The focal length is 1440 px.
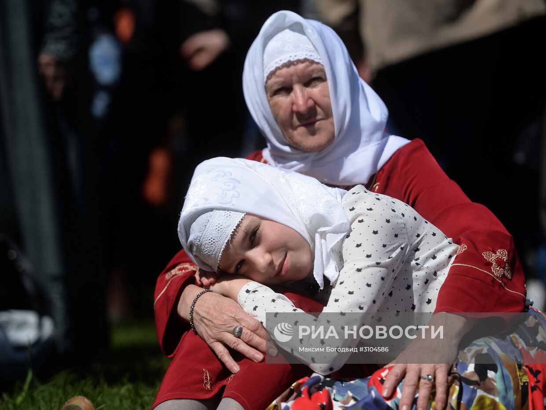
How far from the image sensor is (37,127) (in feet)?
29.4

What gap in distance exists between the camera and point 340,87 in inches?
241

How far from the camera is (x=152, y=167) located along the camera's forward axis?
47.3 feet

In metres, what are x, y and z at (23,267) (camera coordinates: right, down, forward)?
(-1.57, 0.39, 9.09)

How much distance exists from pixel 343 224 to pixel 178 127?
1171 cm

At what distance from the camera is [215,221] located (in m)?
4.99

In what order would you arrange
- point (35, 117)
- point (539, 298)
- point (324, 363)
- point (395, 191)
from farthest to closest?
point (539, 298)
point (35, 117)
point (395, 191)
point (324, 363)

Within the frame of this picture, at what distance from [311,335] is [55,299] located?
189 inches

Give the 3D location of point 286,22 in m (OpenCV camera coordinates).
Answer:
(0.06, -0.83, 6.56)

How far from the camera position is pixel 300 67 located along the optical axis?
626 centimetres

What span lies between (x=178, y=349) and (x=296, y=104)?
1296 millimetres

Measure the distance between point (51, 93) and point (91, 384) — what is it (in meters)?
2.81

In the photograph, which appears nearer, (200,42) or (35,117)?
(35,117)

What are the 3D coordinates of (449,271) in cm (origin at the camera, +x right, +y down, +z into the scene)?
(60, 23, 494)

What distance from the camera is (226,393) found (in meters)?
4.73

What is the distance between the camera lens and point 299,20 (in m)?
6.45

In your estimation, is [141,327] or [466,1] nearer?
[466,1]

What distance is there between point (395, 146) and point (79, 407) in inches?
75.3

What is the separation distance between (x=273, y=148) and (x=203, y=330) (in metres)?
1.54

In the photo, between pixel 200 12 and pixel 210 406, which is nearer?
pixel 210 406

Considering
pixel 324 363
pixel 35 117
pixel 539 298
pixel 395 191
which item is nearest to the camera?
pixel 324 363

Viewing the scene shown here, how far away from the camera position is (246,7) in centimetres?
1186

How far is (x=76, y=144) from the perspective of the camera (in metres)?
9.37
